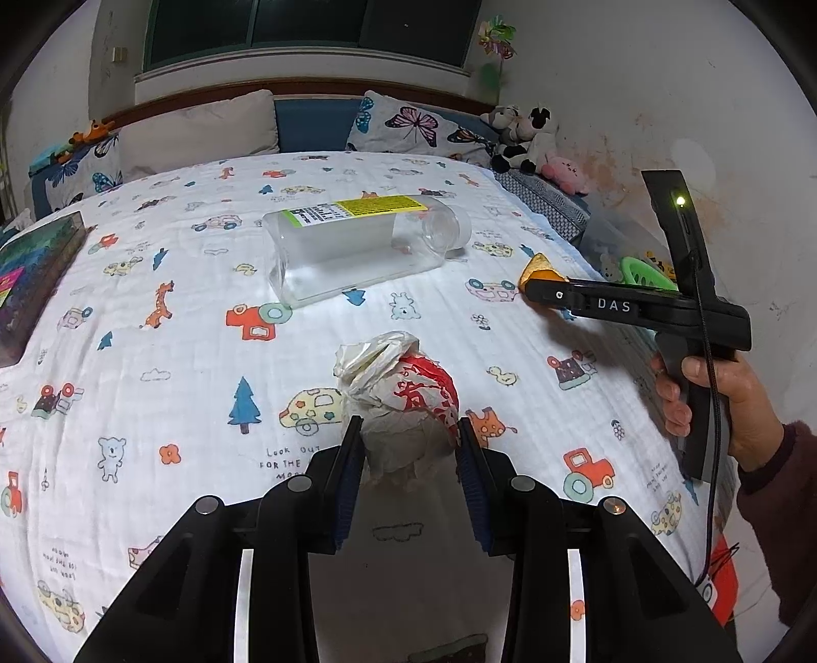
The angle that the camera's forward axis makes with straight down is 45 degrees.
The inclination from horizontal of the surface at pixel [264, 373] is 0 degrees.
